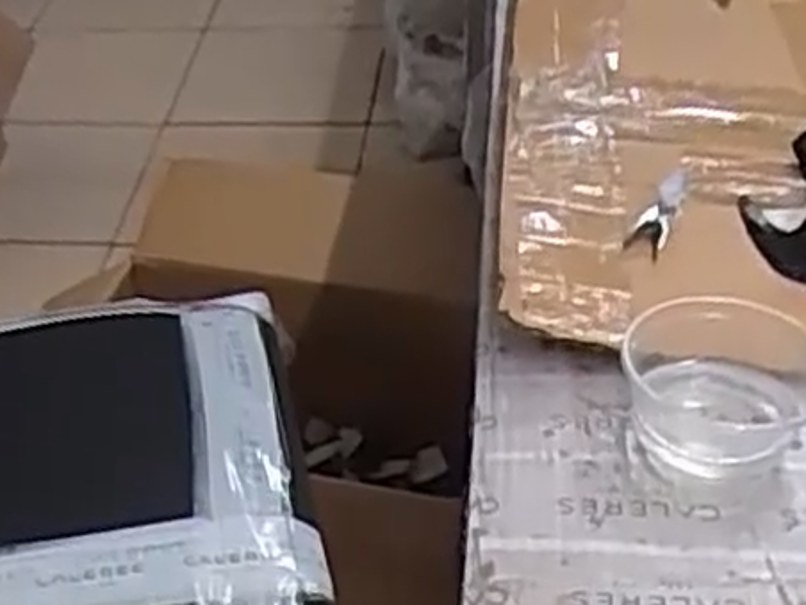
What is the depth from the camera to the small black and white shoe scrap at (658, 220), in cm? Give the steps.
Edge pixels: (685, 170), (623, 250)
True size across the line of sight ≈ 5.4 cm
Size in pixels = √((685 - 623)² + (250 - 170)²) = 101 px
Focal length ≈ 1260 px
Distance from the camera = focal length · true size / size in pixels = 1260 · 5.4 / 101 = 67.4 cm
